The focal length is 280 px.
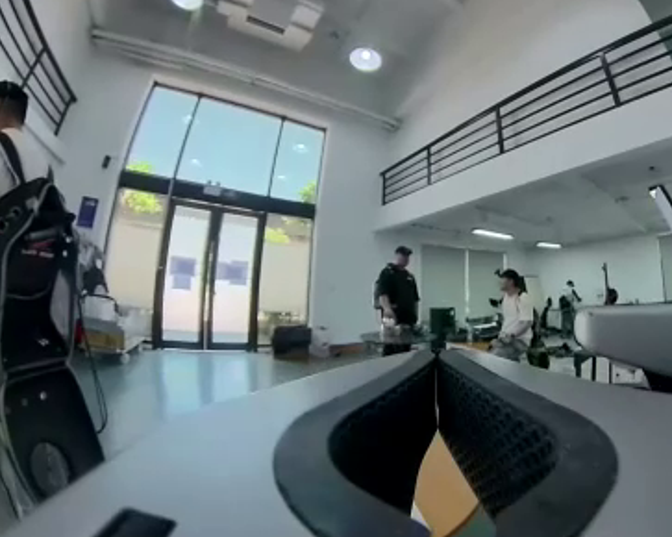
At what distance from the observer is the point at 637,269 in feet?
12.475

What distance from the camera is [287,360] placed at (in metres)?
4.391

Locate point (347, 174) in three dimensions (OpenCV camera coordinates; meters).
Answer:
(0.155, -1.756, 5.171)

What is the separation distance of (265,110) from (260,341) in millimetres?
4037

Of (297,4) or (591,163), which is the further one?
(297,4)

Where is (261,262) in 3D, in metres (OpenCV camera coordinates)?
(-1.241, -0.094, 4.906)

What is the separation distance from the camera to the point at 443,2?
2.956m

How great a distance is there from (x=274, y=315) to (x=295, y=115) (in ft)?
11.822

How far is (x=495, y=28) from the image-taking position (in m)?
2.568

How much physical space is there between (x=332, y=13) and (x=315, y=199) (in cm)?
326.9

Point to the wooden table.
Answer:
[443,487]

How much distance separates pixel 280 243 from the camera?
16.447 feet

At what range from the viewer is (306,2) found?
9.875 ft

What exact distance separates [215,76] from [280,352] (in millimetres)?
4726

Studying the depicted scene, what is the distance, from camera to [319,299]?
494.2cm

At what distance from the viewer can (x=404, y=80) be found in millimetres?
4584

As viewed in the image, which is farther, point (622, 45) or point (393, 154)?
point (393, 154)

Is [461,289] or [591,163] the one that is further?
[461,289]
